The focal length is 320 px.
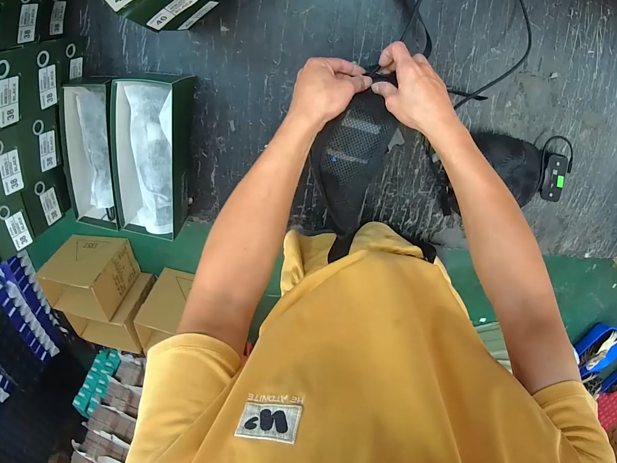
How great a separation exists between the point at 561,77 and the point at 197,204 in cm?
79.5

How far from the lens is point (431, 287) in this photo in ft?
1.179

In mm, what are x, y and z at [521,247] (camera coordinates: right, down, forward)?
(228, 20, 282)

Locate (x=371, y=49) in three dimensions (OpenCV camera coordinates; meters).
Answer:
(0.098, -0.293, 0.441)

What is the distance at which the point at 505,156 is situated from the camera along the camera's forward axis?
0.465 m

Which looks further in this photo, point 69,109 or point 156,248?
point 156,248

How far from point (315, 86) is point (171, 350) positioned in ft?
1.064

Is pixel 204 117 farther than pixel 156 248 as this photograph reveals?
No

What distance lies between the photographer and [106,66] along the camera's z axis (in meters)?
0.459

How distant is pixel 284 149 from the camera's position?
339mm

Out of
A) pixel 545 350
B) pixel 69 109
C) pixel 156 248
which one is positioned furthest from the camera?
pixel 156 248

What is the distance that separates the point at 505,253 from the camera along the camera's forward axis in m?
0.294

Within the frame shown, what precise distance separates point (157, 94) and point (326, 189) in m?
0.318

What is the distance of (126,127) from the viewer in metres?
0.471

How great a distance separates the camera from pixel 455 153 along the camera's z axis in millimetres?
324

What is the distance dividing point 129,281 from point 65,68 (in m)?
1.567

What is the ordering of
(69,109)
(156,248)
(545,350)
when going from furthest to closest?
(156,248), (69,109), (545,350)

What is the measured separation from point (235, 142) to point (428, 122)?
1.134ft

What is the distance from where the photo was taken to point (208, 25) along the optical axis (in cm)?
42.6

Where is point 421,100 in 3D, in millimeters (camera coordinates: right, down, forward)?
(132, -155, 334)

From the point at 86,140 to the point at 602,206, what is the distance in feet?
3.966

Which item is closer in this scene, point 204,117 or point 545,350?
point 545,350

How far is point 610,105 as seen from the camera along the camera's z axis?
1.360ft
